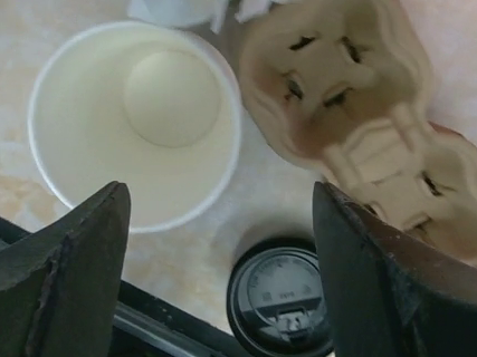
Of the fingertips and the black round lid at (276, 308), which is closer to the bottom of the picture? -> The black round lid at (276, 308).
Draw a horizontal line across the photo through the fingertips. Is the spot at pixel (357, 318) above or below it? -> Below.
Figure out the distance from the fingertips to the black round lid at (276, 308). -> ~255 mm.
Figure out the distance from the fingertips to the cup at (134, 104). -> ~206 mm.
